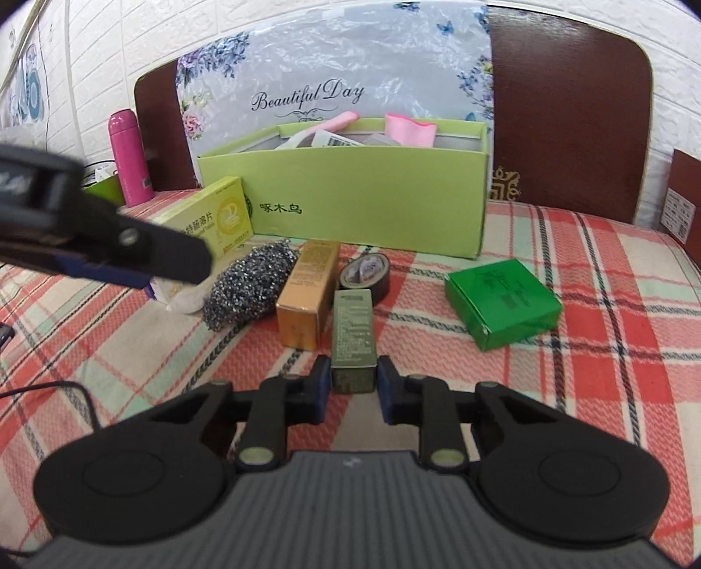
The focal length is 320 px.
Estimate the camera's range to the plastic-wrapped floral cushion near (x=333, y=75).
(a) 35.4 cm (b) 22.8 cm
(a) 35.4 cm
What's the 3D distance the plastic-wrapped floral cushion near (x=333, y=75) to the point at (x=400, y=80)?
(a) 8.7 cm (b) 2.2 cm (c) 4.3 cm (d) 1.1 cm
(a) 8.7 cm
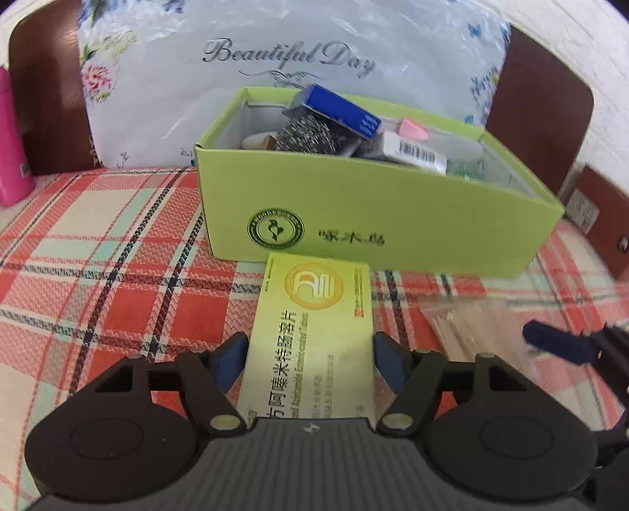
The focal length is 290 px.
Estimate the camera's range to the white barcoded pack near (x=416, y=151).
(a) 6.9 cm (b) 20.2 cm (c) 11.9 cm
(b) 20.2 cm
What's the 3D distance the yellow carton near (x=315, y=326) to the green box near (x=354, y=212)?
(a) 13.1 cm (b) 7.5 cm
(b) 7.5 cm
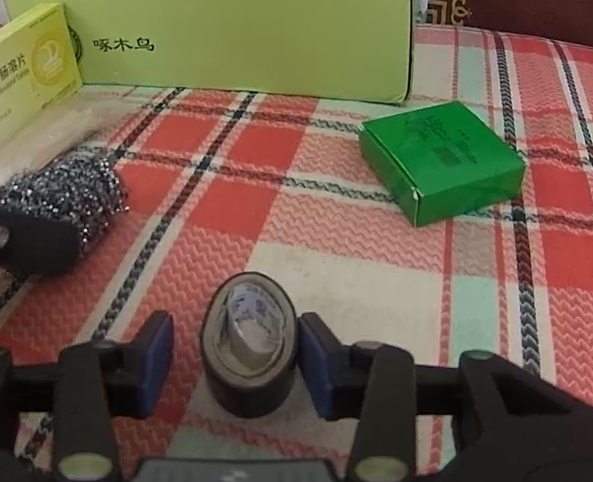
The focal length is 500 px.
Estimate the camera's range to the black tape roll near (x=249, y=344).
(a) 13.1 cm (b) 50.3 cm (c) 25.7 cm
(a) 13.1 cm
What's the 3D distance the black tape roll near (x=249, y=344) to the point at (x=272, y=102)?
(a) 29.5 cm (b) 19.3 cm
(b) 19.3 cm
